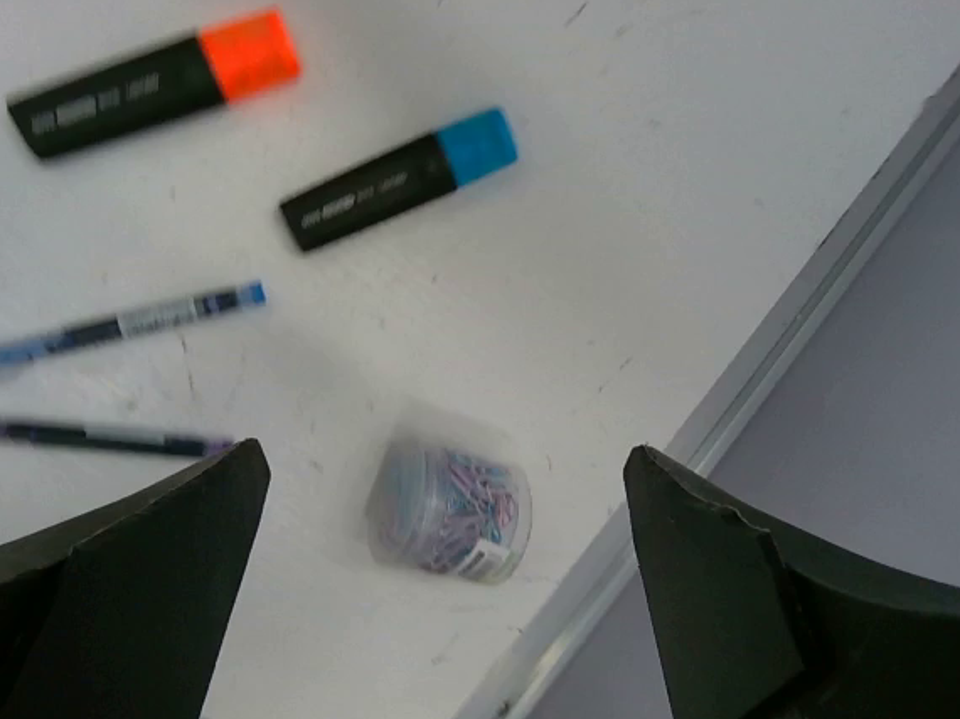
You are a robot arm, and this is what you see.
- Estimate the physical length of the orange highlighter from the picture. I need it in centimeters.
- about 10 centimeters
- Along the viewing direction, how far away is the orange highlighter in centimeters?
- about 24 centimeters
